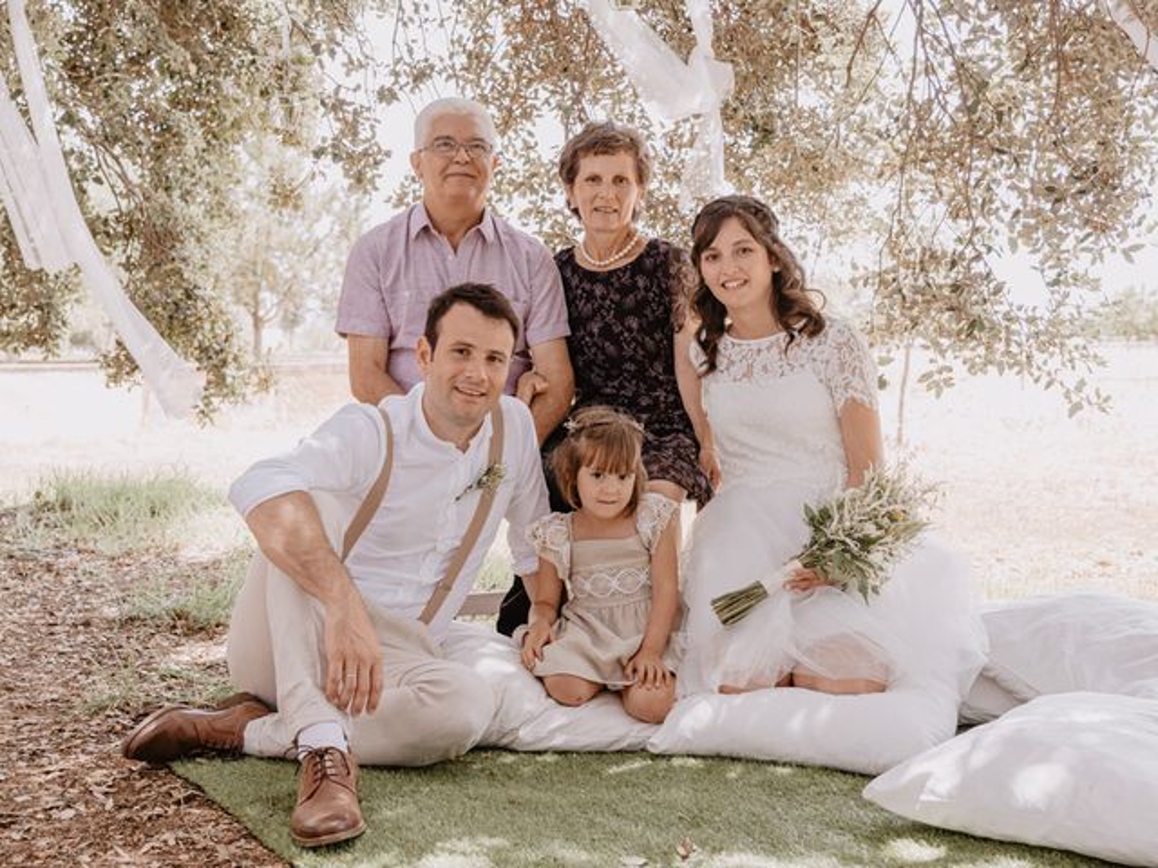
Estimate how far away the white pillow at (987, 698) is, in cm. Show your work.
Endpoints: (994, 678), (960, 729)
Actual size ≈ 20.4 cm
Apparent size = √((994 − 960)² + (729 − 678)²) = 61 px
Focal length ≈ 1170 px
Depth = focal length × actual size / apparent size = 1170 × 20.4 / 61 = 391.3 cm
